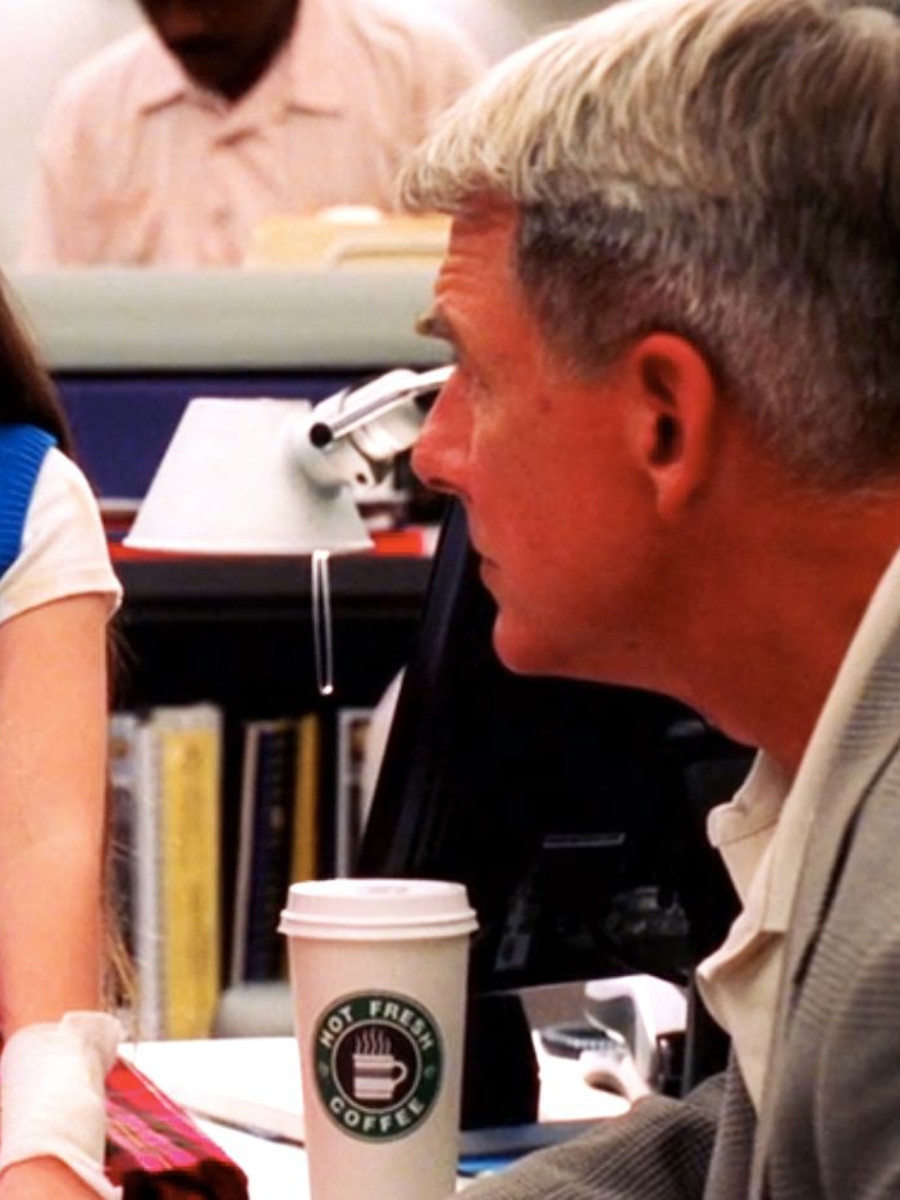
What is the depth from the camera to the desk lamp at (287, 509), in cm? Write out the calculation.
Edge pixels: (444, 366), (322, 697)
Real size across the view ≈ 19.0 cm
Apparent size = √((444 - 322)² + (697 - 366)²) = 353 px
Focal length ≈ 5330 px
Distance = focal length × real size / apparent size = 5330 × 19.0 / 353 = 286.9 cm
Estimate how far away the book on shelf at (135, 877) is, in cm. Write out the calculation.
Edge pixels: (133, 714), (137, 1040)
Real size across the view ≈ 23.2 cm
Apparent size = √((137 - 133)² + (1040 - 714)²) = 326 px
Distance = focal length × real size / apparent size = 5330 × 23.2 / 326 = 379.3 cm
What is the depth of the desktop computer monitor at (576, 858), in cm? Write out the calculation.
Edge pixels: (451, 507), (475, 1132)
Real size across the view ≈ 31.7 cm
Apparent size = √((475 - 451)² + (1132 - 507)²) = 625 px
Distance = focal length × real size / apparent size = 5330 × 31.7 / 625 = 270.3 cm
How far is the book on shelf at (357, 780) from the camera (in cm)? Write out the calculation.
Edge pixels: (357, 707), (352, 871)
Real size across the view ≈ 11.9 cm
Apparent size = √((357 - 352)² + (871 - 707)²) = 164 px
Distance = focal length × real size / apparent size = 5330 × 11.9 / 164 = 386.8 cm
